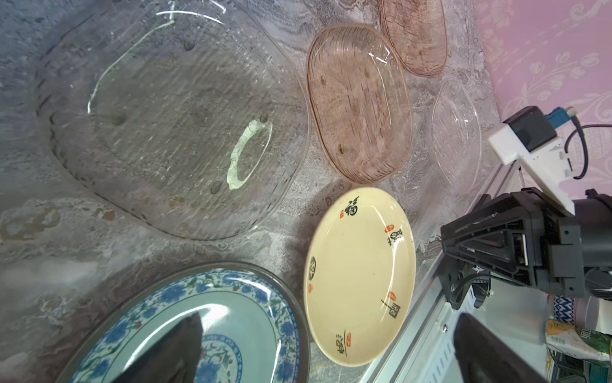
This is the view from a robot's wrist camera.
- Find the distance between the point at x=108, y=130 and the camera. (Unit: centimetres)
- 15.9 cm.
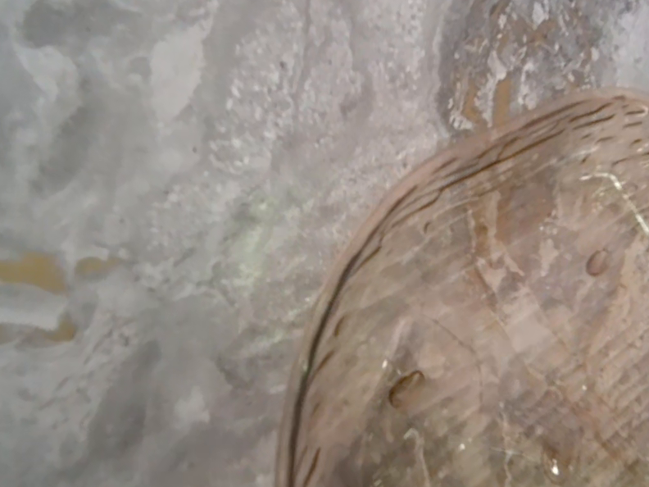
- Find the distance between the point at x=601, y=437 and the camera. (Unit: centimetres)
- 13.2 cm.
